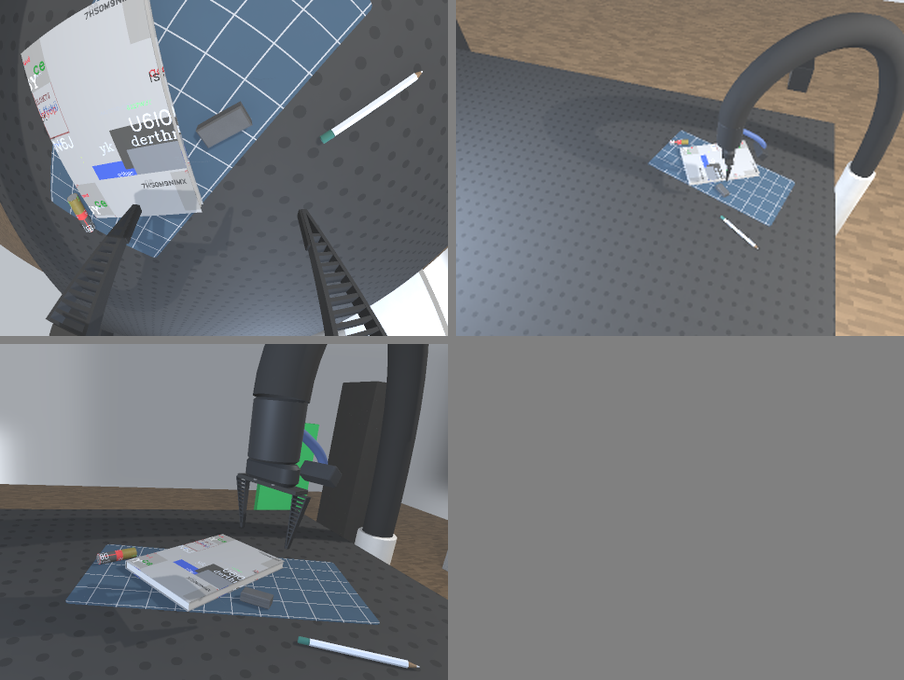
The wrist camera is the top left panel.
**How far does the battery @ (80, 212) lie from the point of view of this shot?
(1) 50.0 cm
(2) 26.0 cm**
2

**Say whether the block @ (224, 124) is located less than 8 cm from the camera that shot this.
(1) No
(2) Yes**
1

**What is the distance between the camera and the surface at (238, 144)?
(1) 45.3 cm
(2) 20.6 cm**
2

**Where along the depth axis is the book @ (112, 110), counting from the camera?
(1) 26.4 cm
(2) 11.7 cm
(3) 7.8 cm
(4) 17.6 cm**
4

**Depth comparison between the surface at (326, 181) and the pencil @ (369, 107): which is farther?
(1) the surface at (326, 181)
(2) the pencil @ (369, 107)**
1

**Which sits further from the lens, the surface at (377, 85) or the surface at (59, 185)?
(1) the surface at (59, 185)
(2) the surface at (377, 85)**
1

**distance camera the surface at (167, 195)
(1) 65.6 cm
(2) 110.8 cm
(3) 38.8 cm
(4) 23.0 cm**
4

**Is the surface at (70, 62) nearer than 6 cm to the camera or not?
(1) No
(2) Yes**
1

